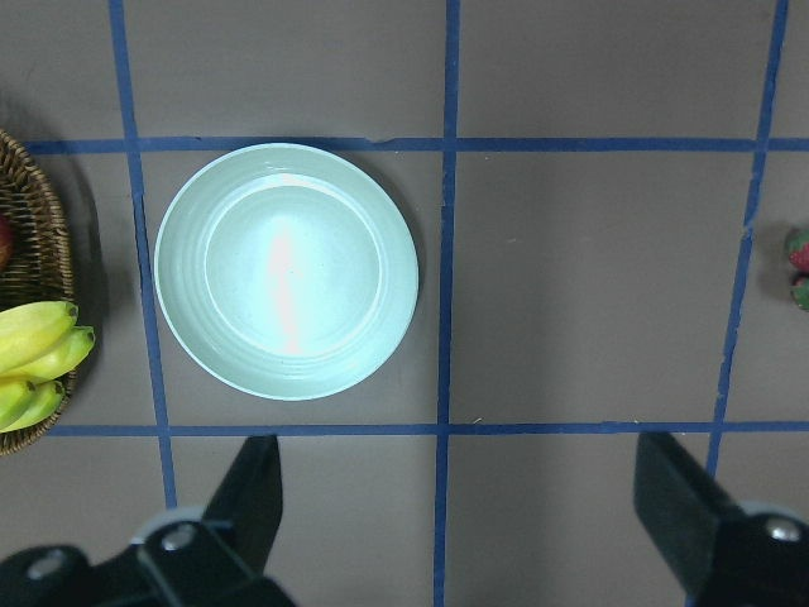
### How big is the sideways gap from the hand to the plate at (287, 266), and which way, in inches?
4.6 inches left

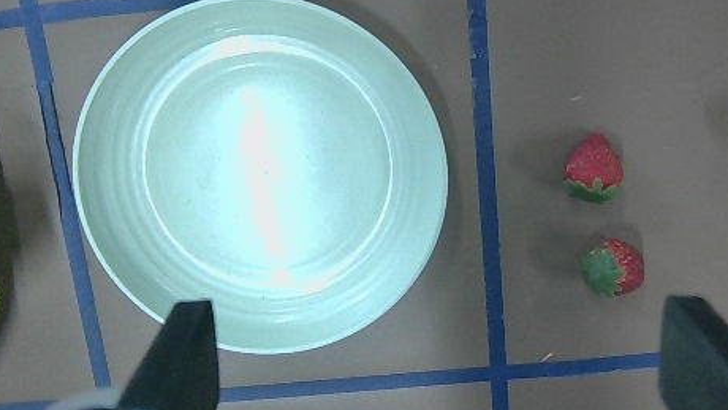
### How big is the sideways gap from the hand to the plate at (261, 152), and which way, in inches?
3.3 inches left

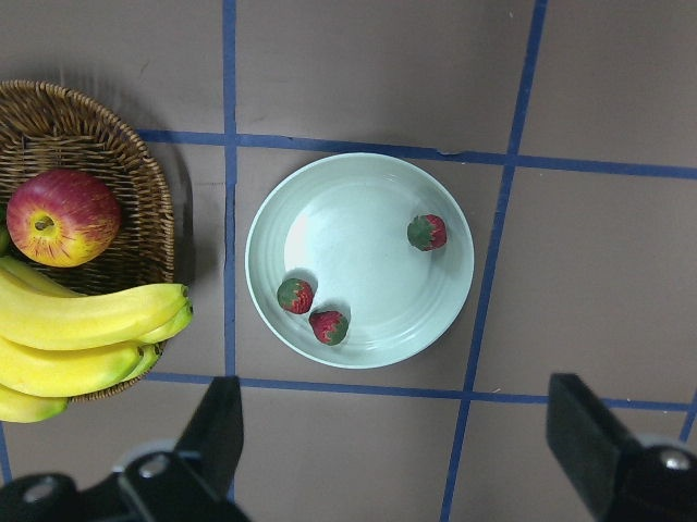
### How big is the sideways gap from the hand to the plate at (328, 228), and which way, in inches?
1.7 inches left

